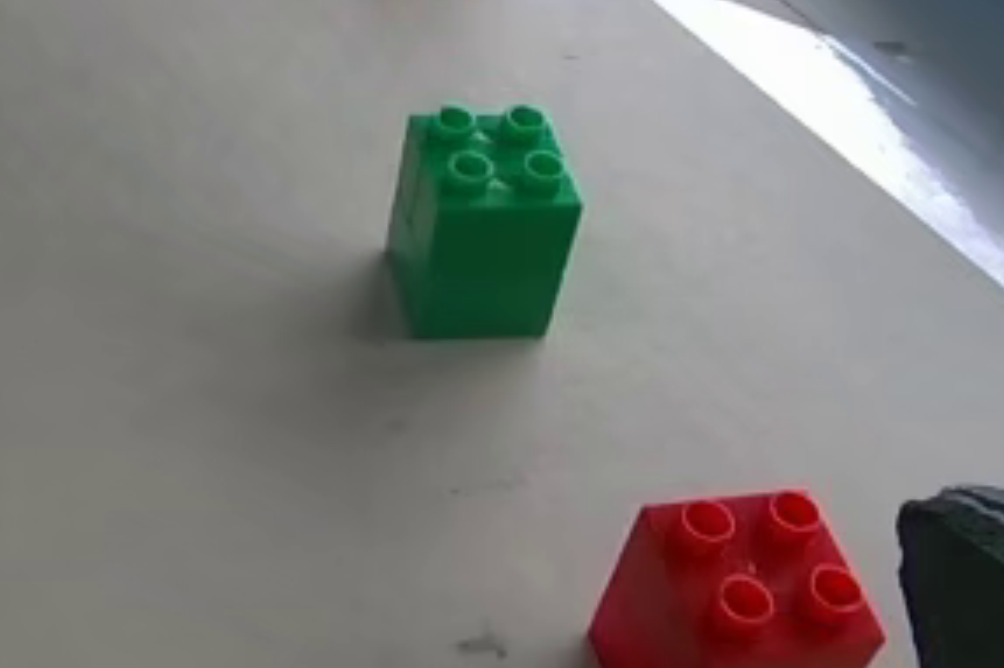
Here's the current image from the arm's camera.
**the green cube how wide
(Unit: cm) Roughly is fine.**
4 centimeters

